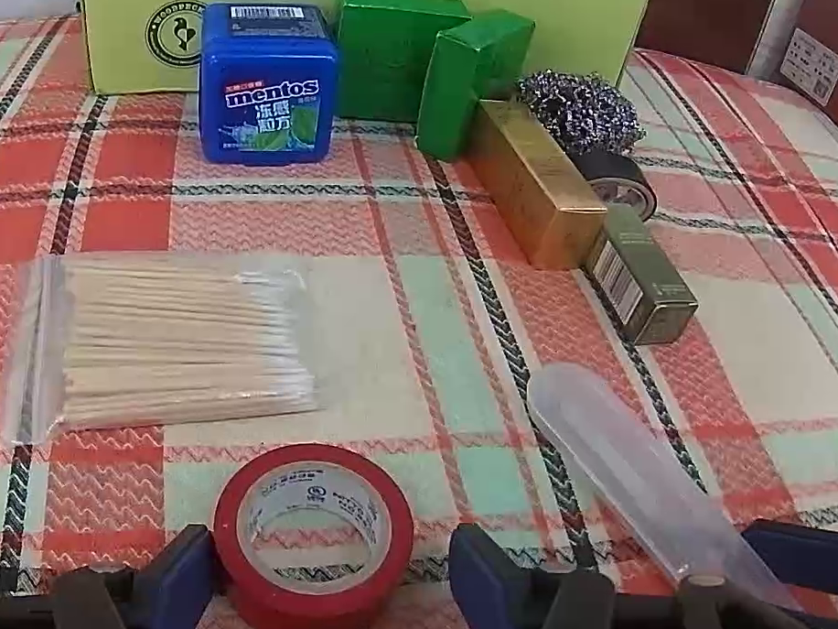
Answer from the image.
**Question:** For someone looking through this camera's viewfinder, is the cotton swab bag near (178, 349) on their left or right?
**Answer:** left

**Question:** Is it a mistake to think the olive box near (640, 285) is larger in real life than the cotton swab bag near (178, 349)?
**Answer:** yes

